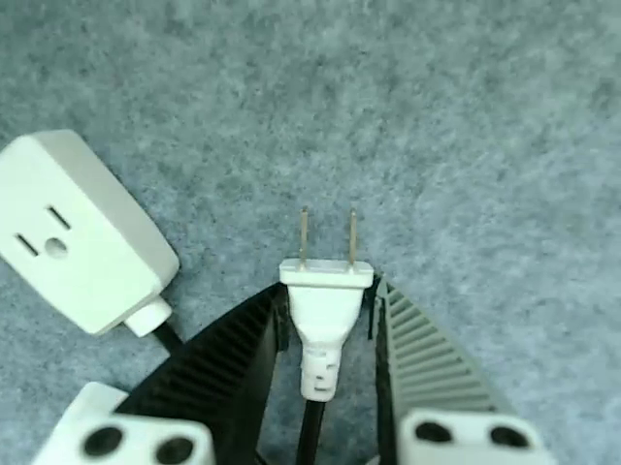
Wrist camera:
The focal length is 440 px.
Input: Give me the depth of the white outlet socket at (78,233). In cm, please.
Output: 10.9 centimetres
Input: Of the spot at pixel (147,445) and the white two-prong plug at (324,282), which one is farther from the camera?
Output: the white two-prong plug at (324,282)
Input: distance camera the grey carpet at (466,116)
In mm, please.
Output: 111 millimetres
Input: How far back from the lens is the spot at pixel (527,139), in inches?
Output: 4.4 inches
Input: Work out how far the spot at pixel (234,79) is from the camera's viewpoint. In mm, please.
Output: 115 millimetres
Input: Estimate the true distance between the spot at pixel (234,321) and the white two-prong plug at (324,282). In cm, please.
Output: 2.5 centimetres
